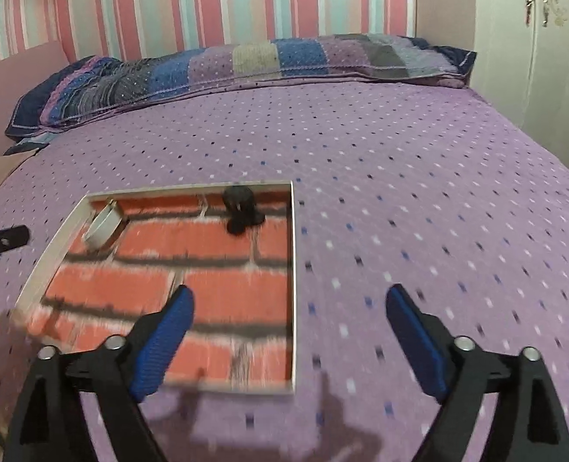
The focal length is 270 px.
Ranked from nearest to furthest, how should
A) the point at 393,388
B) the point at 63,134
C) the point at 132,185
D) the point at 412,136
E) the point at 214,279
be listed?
the point at 393,388 → the point at 214,279 → the point at 132,185 → the point at 412,136 → the point at 63,134

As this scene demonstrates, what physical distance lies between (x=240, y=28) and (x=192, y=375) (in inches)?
62.11

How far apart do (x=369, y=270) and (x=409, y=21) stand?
1.63 metres

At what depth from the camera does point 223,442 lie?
151 mm

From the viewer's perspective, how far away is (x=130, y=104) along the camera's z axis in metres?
0.81

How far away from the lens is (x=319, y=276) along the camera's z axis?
262mm

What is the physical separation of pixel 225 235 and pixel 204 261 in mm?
43

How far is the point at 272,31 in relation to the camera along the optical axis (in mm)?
1177

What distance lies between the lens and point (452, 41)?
81.7 cm

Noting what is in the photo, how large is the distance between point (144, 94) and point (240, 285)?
90.9cm

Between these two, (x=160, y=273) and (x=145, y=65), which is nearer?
(x=160, y=273)

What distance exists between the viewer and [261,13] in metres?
1.10

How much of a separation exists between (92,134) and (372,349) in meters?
0.96

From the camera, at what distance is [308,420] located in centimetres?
16.4

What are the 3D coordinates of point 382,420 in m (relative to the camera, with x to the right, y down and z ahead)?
(0.073, 0.144, 0.154)

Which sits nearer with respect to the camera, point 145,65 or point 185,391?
point 185,391

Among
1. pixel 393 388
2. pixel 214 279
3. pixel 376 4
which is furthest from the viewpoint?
pixel 376 4

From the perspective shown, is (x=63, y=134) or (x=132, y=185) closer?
(x=132, y=185)

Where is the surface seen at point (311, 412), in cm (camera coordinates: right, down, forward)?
(2.0, 13.8, 16.9)

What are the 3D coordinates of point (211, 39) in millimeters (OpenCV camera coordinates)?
(-415, -1072, 1194)

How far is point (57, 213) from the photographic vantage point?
0.38 meters

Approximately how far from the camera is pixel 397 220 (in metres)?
0.31

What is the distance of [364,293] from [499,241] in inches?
8.01
